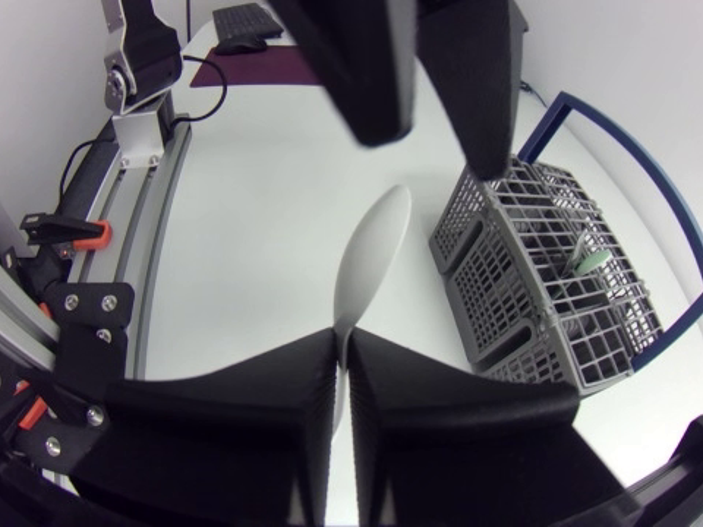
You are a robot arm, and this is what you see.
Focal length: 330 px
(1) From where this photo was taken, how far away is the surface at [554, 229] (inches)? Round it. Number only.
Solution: 10
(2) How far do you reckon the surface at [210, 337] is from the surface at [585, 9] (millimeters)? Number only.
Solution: 1077
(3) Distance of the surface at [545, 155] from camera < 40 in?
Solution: yes
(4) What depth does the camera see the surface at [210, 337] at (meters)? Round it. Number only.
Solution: 0.26
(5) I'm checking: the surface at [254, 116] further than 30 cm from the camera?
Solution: yes
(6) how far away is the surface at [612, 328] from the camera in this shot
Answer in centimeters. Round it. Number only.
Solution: 18
